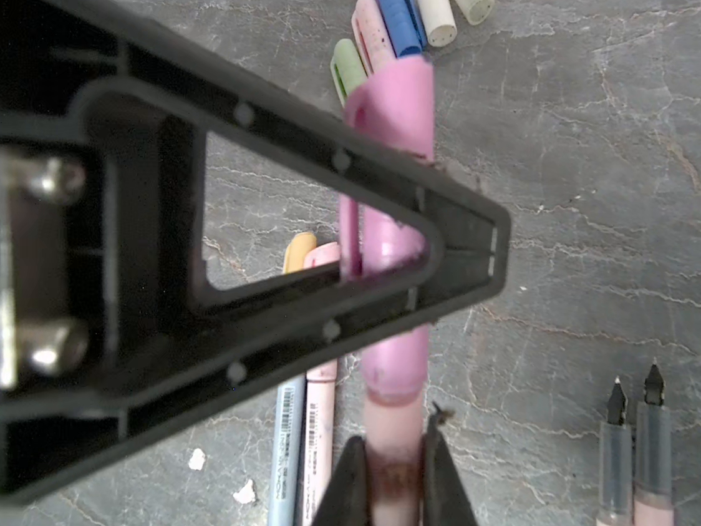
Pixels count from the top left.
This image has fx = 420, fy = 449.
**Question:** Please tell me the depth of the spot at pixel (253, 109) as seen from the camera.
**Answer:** 6.1 centimeters

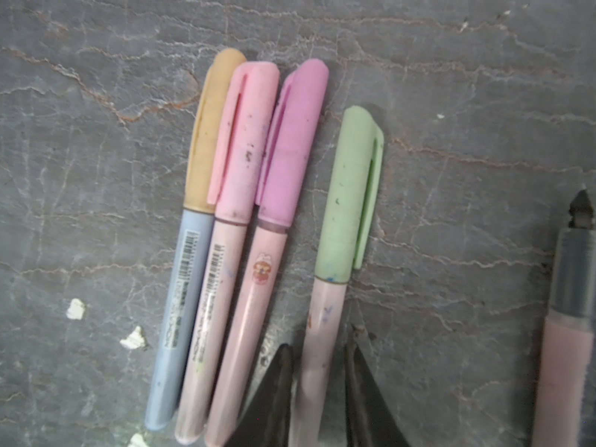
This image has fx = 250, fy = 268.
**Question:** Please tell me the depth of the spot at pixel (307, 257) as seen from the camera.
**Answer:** 10.2 centimeters

